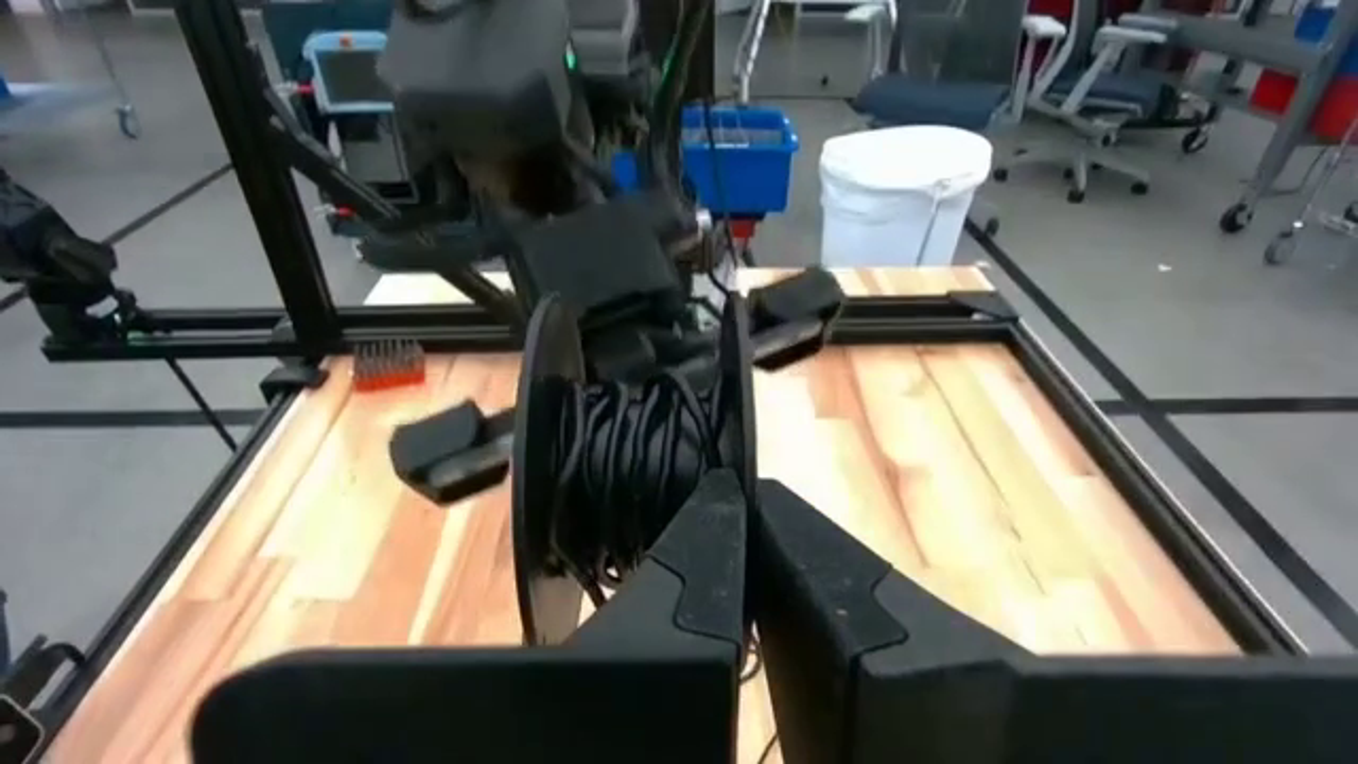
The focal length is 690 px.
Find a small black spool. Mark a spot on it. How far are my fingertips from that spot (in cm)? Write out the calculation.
Where the fingertips would meet: at (748, 502), depth ≈ 10.9 cm
Small black spool: at (620, 444), depth ≈ 12.2 cm
Forward = object depth - fingertip depth = 12.2 - 10.9 = 1.3 cm
Right of the fingertips ≈ -2.1 cm
Down from the fingertips ≈ -0.8 cm
Distance = √(forward² + right² + down²) = √(1.3² + (-2.1)² + (-0.8)²) = 2.6 cm
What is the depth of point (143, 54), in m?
5.081
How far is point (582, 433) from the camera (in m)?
0.123
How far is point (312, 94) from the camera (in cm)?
219.4
